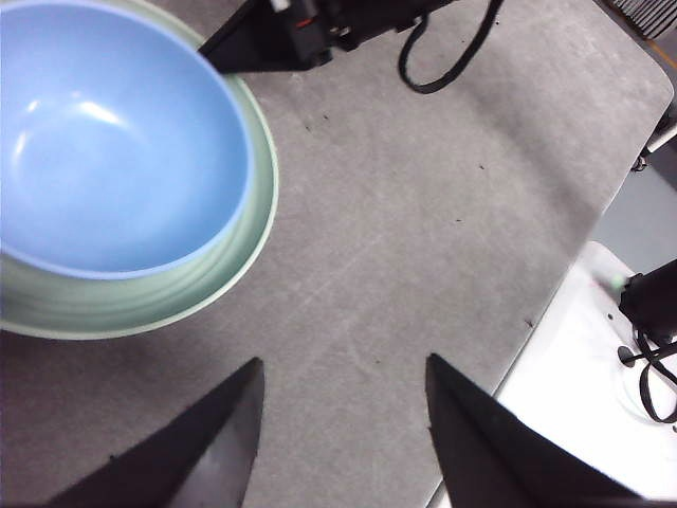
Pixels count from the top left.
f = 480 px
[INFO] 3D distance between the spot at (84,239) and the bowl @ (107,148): 5.7 centimetres
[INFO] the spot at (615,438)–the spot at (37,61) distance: 47.0 centimetres
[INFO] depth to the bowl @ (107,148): 27.7 centimetres
